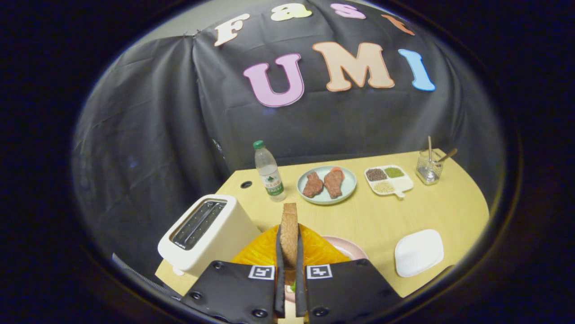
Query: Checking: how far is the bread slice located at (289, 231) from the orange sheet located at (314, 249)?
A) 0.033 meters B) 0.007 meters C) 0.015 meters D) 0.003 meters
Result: A
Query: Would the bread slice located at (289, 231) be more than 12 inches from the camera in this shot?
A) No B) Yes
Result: A
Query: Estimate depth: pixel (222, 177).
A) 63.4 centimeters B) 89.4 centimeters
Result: B
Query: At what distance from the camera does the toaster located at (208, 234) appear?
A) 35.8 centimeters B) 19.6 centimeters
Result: B
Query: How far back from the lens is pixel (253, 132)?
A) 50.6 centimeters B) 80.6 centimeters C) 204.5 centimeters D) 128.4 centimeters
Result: B
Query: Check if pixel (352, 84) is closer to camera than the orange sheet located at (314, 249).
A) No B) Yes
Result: A
